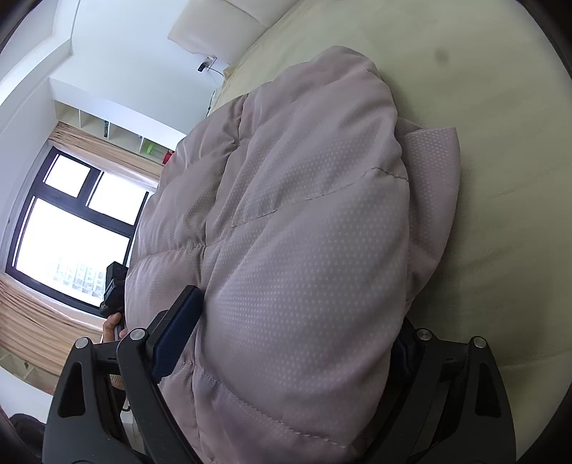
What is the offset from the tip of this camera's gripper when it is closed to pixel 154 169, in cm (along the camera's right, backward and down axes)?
(-139.2, -197.3, -71.8)

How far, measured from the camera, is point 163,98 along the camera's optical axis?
4.870 feet

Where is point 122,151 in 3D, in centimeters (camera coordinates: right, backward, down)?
(-172.7, -185.5, -86.9)

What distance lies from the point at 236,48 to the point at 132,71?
1.017 metres

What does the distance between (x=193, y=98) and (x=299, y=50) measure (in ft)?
5.887

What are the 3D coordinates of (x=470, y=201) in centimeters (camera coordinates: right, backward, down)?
(8.0, -6.7, -1.2)

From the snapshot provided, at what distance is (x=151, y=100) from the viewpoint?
1432 millimetres

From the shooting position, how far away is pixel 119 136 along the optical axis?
5.867ft

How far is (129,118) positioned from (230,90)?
4.869ft

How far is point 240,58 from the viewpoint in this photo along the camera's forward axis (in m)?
1.134

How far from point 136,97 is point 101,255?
1.675 metres

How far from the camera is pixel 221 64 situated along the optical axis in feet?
4.288

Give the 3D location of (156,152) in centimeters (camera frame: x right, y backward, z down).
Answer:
(-135.5, -204.3, -85.3)

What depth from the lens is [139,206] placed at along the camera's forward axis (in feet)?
7.190

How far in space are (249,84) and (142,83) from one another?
1.686 metres

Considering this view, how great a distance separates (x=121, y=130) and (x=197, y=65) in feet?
3.904

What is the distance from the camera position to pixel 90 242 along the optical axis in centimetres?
176.6

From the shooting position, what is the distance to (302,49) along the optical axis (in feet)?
0.897

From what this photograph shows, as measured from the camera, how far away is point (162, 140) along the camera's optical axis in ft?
5.864
